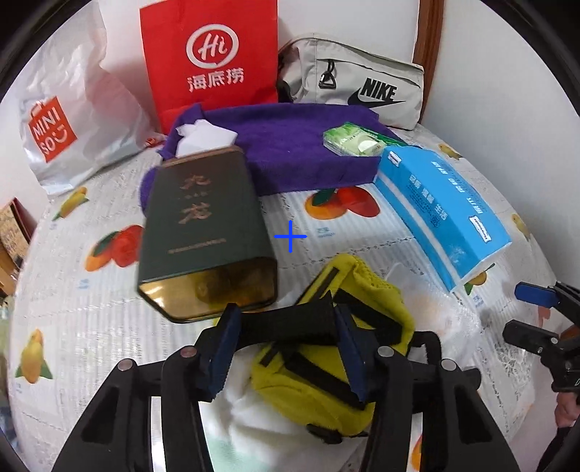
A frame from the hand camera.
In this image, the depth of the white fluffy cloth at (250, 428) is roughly 104 mm.
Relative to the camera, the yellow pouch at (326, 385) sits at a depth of 100 mm.
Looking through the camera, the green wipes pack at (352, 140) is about 256 mm away.
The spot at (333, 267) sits 144 mm from the camera.
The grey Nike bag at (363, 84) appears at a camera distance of 320 mm.
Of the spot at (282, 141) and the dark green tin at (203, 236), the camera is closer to the dark green tin at (203, 236).
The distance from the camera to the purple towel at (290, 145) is 291 mm.
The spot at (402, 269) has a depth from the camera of 181 mm.
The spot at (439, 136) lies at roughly 524 mm from the camera.
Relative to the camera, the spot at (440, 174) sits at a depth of 177 mm.
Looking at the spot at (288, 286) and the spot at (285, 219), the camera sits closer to the spot at (288, 286).
